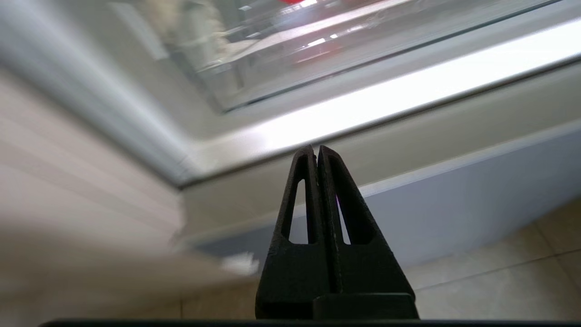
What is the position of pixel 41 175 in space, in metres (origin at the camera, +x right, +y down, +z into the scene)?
(-0.254, 0.014, 0.297)

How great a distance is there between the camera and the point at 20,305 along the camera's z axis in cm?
62.7

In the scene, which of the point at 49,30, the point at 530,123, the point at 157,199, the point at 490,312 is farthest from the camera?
the point at 490,312

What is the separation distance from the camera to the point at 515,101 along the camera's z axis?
275mm

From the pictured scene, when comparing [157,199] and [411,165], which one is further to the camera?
[157,199]

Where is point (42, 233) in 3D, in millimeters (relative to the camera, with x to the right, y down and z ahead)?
(-338, 96, 395)

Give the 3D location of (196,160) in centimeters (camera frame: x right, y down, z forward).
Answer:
(-9.6, -0.2, 29.8)

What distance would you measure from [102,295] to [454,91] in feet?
2.80

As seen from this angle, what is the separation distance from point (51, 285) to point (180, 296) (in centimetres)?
41.4

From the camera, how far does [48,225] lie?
0.38 metres

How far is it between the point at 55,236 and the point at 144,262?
19.9cm

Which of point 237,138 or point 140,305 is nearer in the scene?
point 237,138

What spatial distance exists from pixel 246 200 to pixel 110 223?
10.12 inches

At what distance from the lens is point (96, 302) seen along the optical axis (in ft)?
2.45

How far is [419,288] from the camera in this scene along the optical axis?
88.9cm

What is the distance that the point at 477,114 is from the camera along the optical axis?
27.7 cm

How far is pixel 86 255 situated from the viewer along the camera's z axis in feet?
1.62

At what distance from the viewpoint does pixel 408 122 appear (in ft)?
0.94

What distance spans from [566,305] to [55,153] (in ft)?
3.83

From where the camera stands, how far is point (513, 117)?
0.27 m

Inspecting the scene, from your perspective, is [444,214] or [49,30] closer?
[49,30]

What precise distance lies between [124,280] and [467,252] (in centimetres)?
95.4

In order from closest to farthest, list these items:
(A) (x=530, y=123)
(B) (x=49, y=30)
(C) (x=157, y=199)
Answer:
(B) (x=49, y=30)
(A) (x=530, y=123)
(C) (x=157, y=199)
